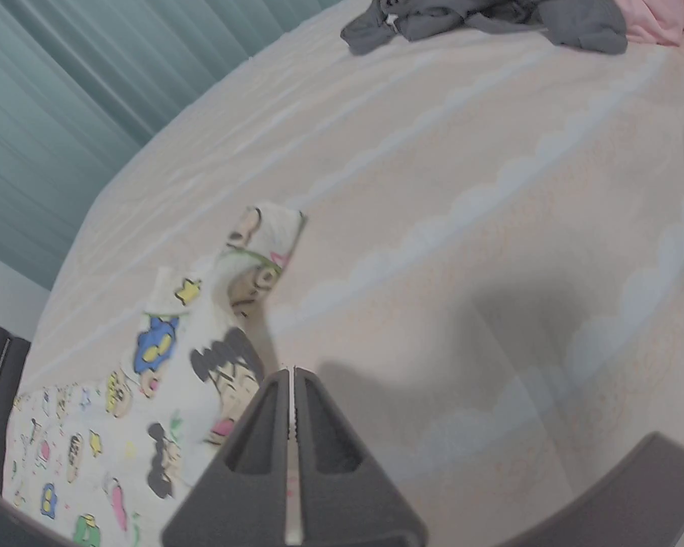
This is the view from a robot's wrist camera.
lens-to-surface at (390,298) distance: 12 centimeters
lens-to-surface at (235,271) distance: 13 centimeters
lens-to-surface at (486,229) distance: 11 centimeters
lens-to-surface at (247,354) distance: 10 centimeters
